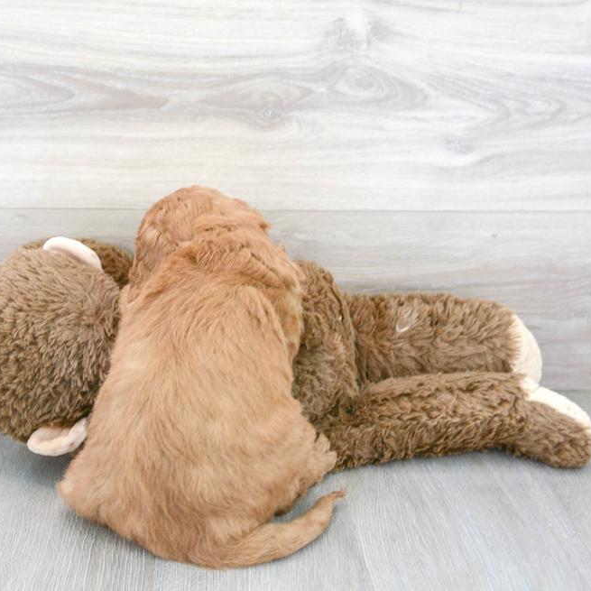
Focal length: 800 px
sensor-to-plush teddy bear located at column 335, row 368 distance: 60.2 centimetres
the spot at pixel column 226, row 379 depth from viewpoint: 49.5 centimetres
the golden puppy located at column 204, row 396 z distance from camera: 49.0 centimetres
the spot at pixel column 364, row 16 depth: 61.8 centimetres
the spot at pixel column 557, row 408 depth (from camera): 60.2 centimetres
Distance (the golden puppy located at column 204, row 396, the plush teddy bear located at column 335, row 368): 14.7 centimetres
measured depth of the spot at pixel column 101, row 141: 64.4 centimetres
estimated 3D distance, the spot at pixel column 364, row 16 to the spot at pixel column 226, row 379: 31.3 centimetres
